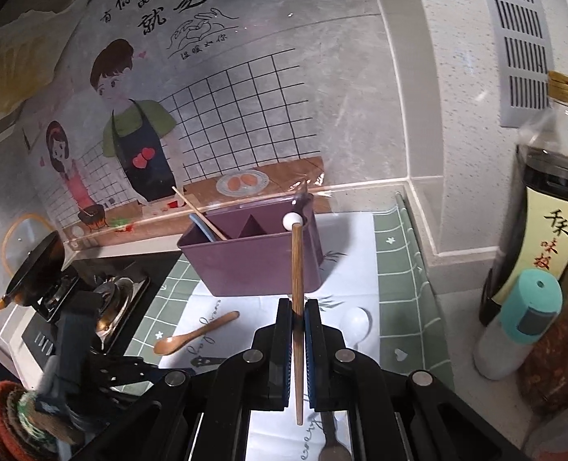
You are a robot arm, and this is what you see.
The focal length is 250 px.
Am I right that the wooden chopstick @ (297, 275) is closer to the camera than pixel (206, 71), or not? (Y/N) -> Y.
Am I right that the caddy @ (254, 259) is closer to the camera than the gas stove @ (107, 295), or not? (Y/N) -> Y.
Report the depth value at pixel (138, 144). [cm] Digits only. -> 48.0
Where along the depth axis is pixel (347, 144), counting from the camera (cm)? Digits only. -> 39.5
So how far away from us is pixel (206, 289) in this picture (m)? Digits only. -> 0.402
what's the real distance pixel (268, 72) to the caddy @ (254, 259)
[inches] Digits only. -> 11.5
